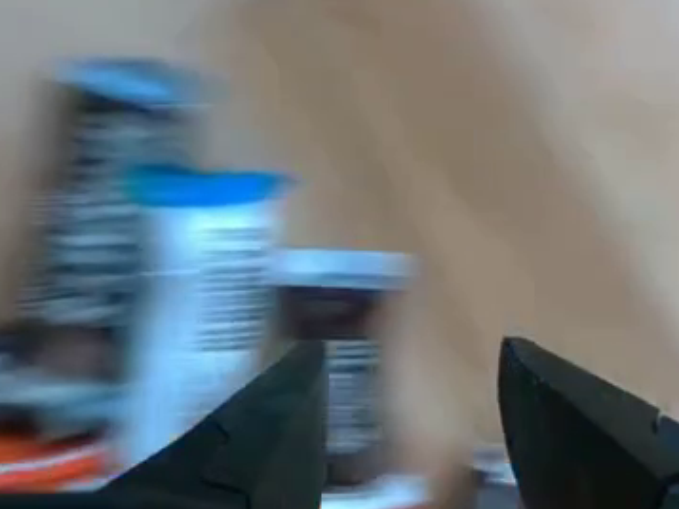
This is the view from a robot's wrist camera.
Along the viewing direction, how far away is the spot at [588, 308], in cm? Estimated at 17.1 centimetres.
Could you estimate how far the spot at [253, 291] is from the camera, in cm? Somewhere near 15.2 centimetres.
How far is the candy near [153, 325] from me, looking through this camera, in cm? About 14.6 centimetres.
